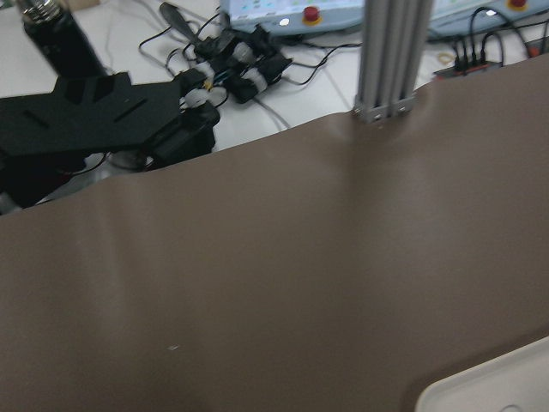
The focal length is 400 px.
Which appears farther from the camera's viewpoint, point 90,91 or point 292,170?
point 90,91

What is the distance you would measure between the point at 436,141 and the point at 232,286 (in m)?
0.290

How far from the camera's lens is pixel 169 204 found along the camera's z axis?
46.0 centimetres

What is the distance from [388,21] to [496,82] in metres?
0.217

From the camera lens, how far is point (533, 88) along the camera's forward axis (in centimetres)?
50.1

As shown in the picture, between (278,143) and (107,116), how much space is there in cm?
22.1

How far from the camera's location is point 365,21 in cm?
38.9

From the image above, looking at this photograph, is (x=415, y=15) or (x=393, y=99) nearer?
(x=415, y=15)

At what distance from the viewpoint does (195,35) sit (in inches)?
27.79

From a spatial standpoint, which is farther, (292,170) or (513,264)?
(292,170)

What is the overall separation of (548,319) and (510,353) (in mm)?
57

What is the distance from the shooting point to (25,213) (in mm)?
474

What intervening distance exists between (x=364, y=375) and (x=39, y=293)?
338 mm

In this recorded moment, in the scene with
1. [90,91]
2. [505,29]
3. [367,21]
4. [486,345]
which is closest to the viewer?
[486,345]

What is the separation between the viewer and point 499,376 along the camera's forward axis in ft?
1.109

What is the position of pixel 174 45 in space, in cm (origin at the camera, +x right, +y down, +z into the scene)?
(-19.7, -32.1, 78.4)

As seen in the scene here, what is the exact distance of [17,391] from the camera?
37.0 cm

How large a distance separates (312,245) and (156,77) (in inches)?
19.54

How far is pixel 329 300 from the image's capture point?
1.274 ft

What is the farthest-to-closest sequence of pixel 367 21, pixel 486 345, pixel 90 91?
pixel 90 91 → pixel 367 21 → pixel 486 345

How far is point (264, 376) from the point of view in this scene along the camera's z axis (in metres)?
0.359

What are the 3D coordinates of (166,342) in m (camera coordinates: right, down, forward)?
(-0.103, 0.128, 0.382)

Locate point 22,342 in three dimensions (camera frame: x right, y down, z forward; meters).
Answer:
(-0.251, 0.133, 0.395)
